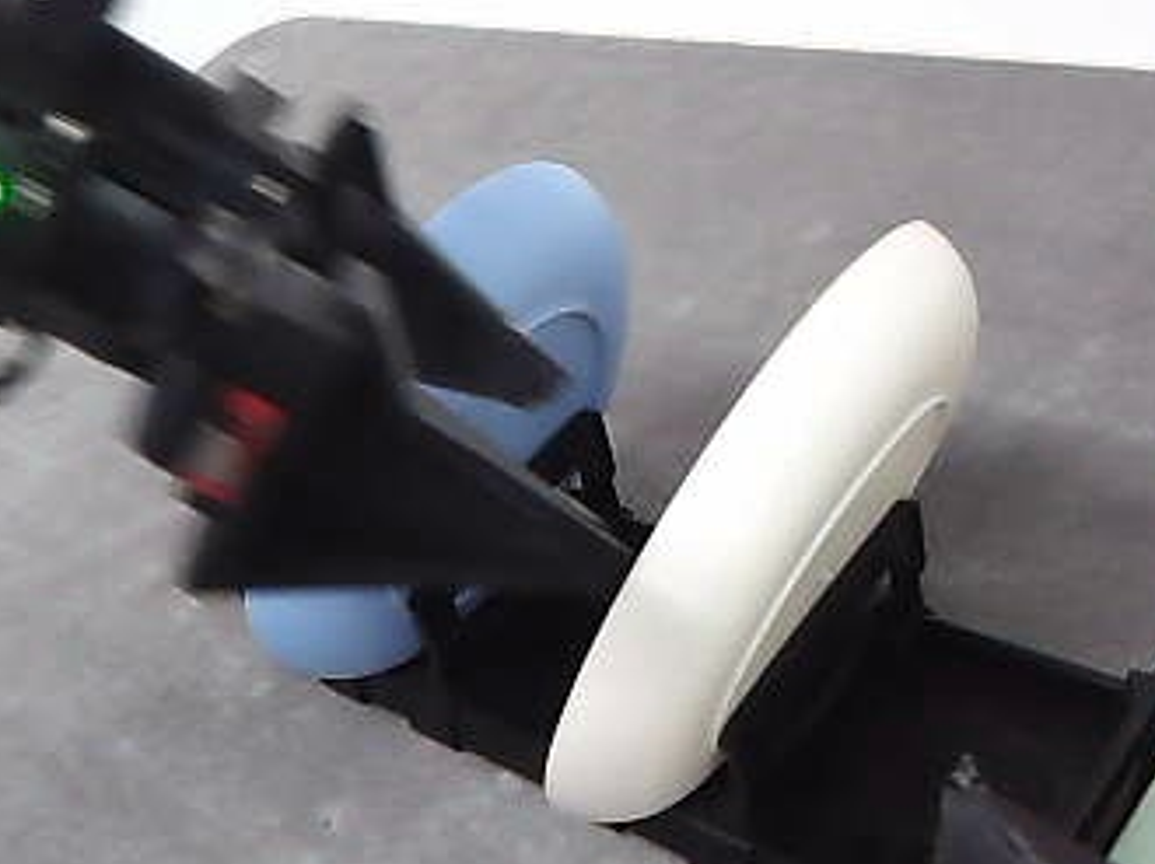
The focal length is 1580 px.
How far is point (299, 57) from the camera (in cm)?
108.6
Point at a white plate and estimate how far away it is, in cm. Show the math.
Pixel: (841, 418)
Opposite edges: (564, 810), (958, 257)
Span in pixels = sqrt((958 - 564)^2 + (810 - 257)^2) = 679 px
Physical span: about 17.9 cm
Depth = focal length * physical span / span in pixels = 1580 * 17.9 / 679 = 41.7 cm
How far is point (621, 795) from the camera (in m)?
0.42
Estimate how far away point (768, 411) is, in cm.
37.5
